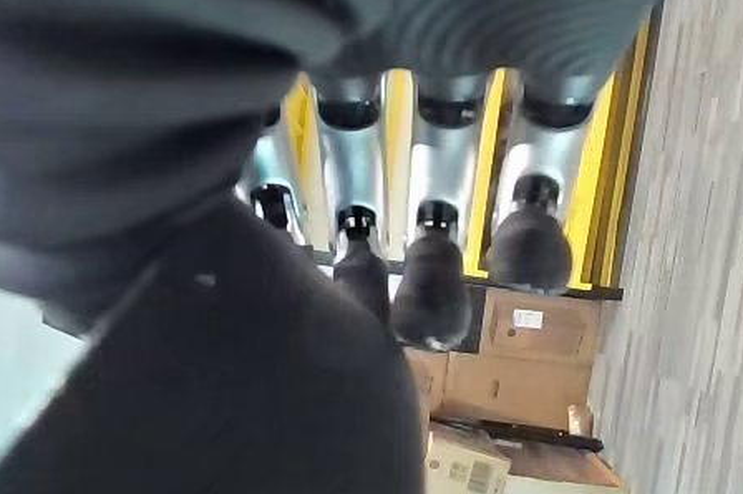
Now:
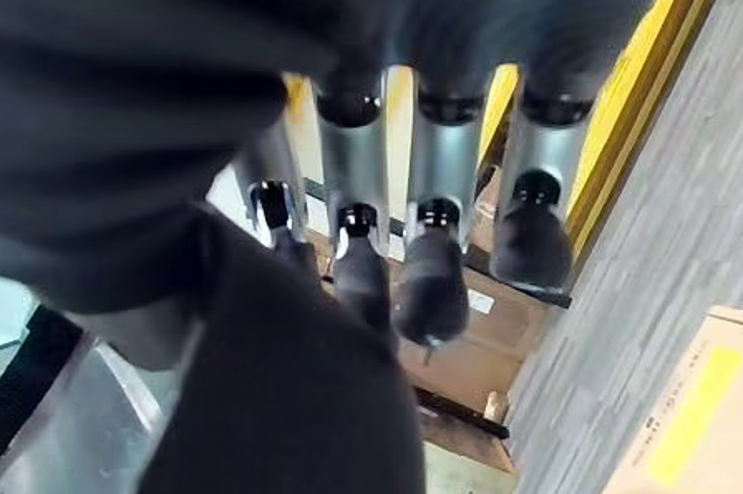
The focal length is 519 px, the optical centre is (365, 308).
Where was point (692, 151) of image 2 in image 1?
[699, 109]
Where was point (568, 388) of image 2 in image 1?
[650, 382]
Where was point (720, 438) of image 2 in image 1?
out of view
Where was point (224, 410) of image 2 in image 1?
on the gripper
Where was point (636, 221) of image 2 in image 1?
[663, 193]
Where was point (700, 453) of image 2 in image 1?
out of view
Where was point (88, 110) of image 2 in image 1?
on the gripper
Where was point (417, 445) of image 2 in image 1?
on the gripper
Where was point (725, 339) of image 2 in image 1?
out of view
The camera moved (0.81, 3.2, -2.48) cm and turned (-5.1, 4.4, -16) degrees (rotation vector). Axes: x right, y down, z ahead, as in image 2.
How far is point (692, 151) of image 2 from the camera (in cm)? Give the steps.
Match in image 1: (699, 109)
Lens distortion: small
With the camera's turn undone = (699, 109) rotated by (5.1, -4.4, 16) degrees = (701, 160)
Disparity in x = 701 - 692 = 9 px, too small to triangulate
Depth by eye ≈ 150.5 cm
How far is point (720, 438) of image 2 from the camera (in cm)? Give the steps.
Match in image 1: out of view, so can't triangulate
Depth by eye ≈ 34.6 cm
